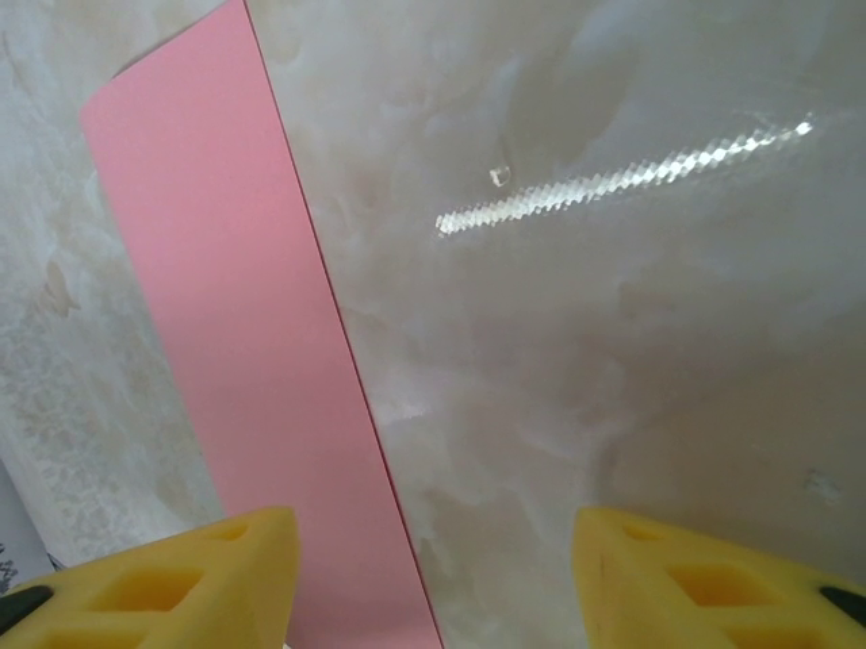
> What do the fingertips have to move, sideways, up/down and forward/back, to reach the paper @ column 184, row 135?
left 6.9 cm, up 5.7 cm, forward 8.5 cm
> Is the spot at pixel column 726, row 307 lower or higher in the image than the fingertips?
higher
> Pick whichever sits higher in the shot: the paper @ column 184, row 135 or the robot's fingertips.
the paper @ column 184, row 135
